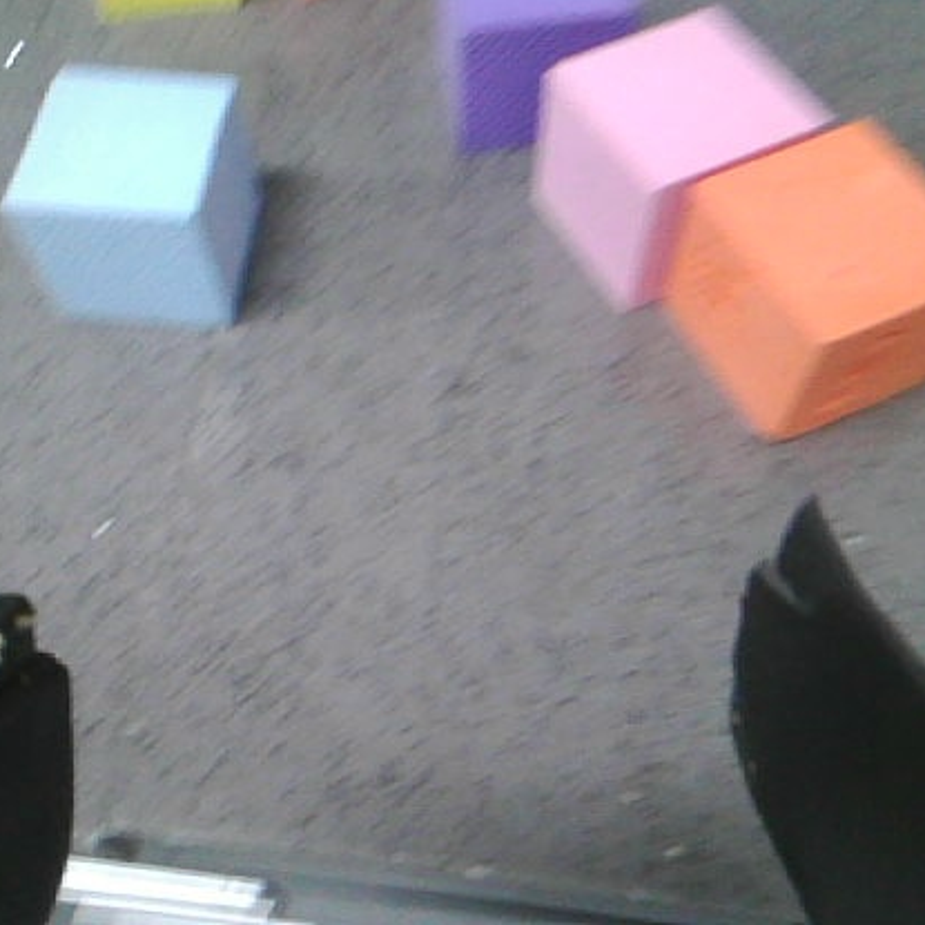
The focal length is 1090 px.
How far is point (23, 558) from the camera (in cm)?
32.9
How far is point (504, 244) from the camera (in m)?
0.386
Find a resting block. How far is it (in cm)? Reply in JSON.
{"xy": [132, 201], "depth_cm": 32.7}
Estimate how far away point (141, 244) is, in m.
0.337
